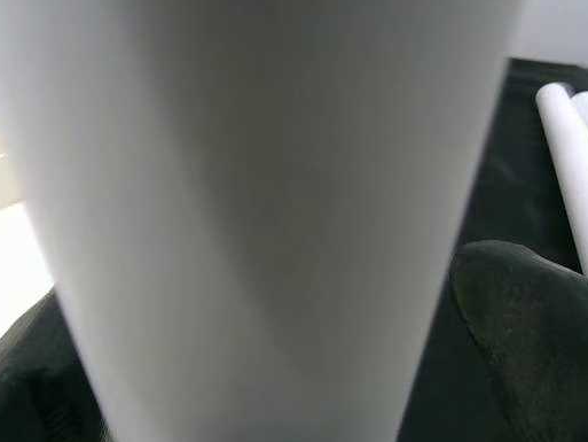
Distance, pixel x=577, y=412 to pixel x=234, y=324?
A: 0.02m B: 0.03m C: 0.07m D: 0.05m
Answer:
D
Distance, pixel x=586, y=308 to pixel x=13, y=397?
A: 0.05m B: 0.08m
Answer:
B
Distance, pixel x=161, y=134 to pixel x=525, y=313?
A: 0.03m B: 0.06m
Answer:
B
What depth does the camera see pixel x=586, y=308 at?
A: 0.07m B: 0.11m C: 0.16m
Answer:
A
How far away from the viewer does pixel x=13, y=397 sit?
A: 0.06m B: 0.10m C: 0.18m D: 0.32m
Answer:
A
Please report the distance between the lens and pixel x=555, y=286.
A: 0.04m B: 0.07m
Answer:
B
